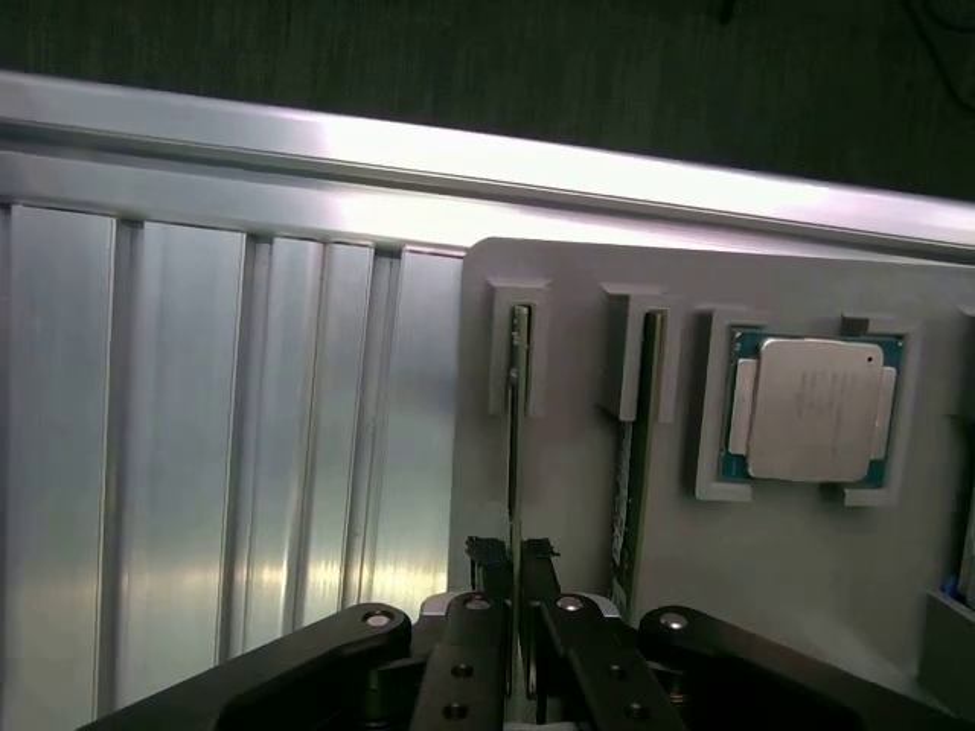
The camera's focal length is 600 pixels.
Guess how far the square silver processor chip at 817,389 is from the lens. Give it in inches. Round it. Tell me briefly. That's 7 in.
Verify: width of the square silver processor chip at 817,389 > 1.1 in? Yes
